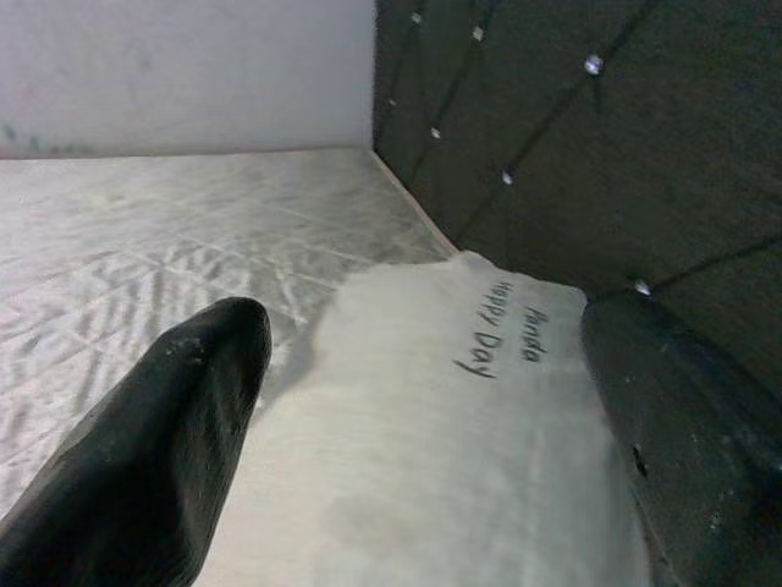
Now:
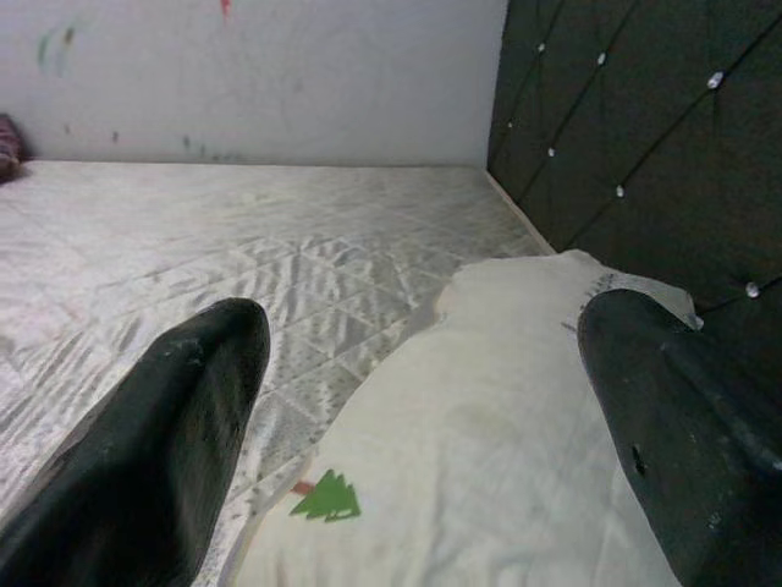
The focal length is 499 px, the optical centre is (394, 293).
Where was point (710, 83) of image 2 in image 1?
[591, 69]
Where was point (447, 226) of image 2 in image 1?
[333, 219]
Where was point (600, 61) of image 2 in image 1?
[477, 37]
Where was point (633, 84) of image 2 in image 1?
[512, 64]
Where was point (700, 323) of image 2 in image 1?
hidden
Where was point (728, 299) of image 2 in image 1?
[622, 297]
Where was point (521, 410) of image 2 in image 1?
[412, 495]
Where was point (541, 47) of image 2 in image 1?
[416, 17]
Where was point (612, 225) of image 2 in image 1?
[503, 215]
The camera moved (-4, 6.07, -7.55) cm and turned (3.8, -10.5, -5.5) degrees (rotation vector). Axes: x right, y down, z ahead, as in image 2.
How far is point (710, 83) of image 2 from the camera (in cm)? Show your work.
Match in image 1: (591, 69)
Lens distortion: small
Without the rotation = (591, 69) rotated by (-3.8, 10.5, 5.5) degrees = (720, 113)
Shift in y = 113 - 83 = 30 px
Pixels from centre = 113 - 293 = -180 px
Depth = (focal length * move down - pixels from centre * move ahead) / shift = (499 * 6.07 - (-180) * (-7.55)) / 30 = (3028.93 - 1359) / 30 = 1669.93 / 30 = 55.7 cm
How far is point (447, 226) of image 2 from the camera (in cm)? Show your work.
Match in image 1: (333, 219)
Lens distortion: small
Without the rotation = (333, 219) rotated by (-3.8, 10.5, 5.5) degrees = (430, 252)
Shift in y = 252 - 226 = 26 px
Pixels from centre = 252 - 293 = -41 px
Depth = (focal length * move down - pixels from centre * move ahead) / shift = (499 * 6.07 - (-41) * (-7.55)) / 26 = (3028.93 - 309.55) / 26 = 2719.38 / 26 = 104.6 cm
